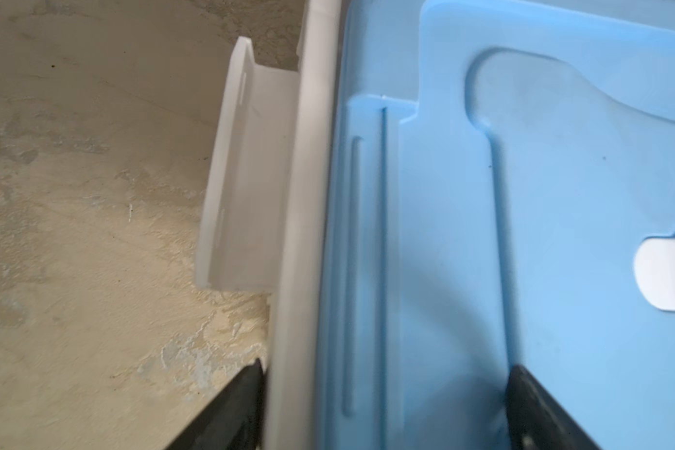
After a vertical cut through the gripper's center, which piece, left or right, should I keep to get rid of the blue lid?
Answer: left
Cropping away the half of the image with the blue lid, which half would be kept, right or left?
Answer: left
